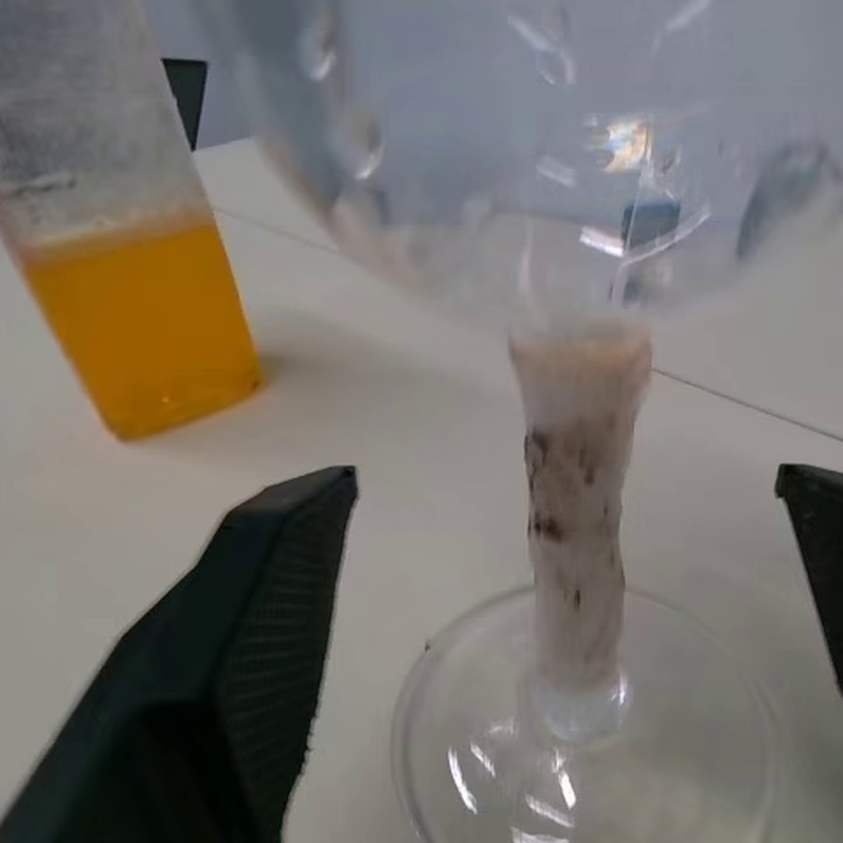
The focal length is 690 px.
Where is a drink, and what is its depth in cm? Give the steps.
Position in the image: (143, 308)
Edges: (114, 231), (178, 423)
Apparent size = sqrt((178 - 114)^2 + (423 - 231)^2) = 202 px
Actual size: about 6.5 cm
Distance from the camera = focal length * actual size / apparent size = 690 * 6.5 / 202 = 22.2 cm
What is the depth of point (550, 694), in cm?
12.7
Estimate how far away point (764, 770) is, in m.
0.116
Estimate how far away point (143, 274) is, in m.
0.209
